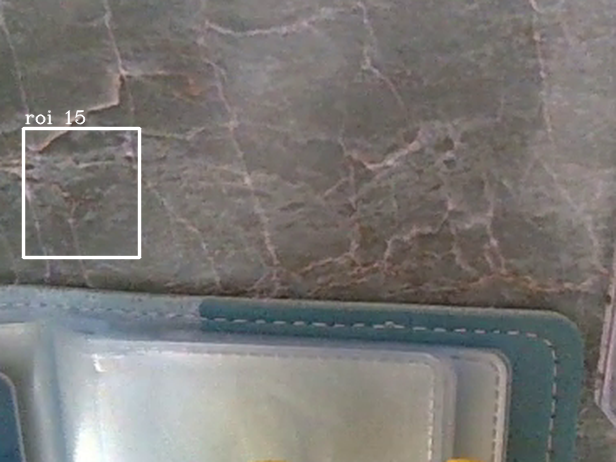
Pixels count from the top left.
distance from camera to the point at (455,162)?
9.0 centimetres
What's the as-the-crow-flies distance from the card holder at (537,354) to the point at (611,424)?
1.7 centimetres
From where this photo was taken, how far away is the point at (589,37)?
8.3 centimetres
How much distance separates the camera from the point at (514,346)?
9.5 centimetres
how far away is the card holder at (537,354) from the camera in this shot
9.5 centimetres
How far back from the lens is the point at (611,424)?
9.5 centimetres
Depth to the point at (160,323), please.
10.5 centimetres
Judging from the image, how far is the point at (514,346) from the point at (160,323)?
5.7 centimetres
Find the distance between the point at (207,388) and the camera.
10.2 centimetres
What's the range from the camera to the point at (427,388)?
9.7 centimetres
